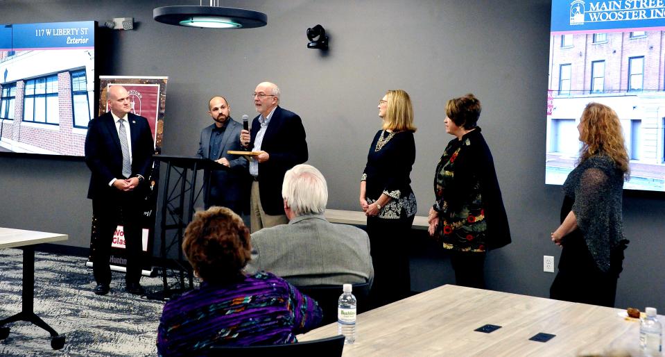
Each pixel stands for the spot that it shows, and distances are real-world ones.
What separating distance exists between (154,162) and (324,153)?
1656mm

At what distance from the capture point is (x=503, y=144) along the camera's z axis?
5.42 metres

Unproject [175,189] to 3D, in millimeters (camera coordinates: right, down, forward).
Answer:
(-1612, 118, 7141)

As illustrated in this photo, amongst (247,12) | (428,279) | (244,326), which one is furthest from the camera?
(428,279)

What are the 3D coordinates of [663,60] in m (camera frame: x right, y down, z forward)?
(2.21, -0.79, 4.62)

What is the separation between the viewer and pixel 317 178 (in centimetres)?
262

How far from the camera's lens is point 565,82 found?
4965 millimetres

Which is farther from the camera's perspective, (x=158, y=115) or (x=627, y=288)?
(x=158, y=115)

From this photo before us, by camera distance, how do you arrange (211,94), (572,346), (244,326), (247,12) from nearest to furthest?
(244,326) → (572,346) → (247,12) → (211,94)

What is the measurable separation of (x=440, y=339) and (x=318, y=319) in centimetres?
40

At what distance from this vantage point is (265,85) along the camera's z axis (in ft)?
18.2

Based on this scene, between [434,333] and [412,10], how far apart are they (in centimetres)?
400

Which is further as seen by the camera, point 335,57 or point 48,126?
point 48,126

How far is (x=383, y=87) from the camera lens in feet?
19.5

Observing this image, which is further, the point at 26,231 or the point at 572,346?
the point at 26,231

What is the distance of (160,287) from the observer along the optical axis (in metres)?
6.08

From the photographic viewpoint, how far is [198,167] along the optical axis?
518 centimetres

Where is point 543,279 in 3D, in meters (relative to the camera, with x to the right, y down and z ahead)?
(1.62, 0.77, 5.31)

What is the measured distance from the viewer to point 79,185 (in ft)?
25.0

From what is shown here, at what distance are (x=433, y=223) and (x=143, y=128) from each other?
9.00 feet

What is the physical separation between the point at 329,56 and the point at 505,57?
161 cm

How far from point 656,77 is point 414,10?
200 cm

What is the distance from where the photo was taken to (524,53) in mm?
5289
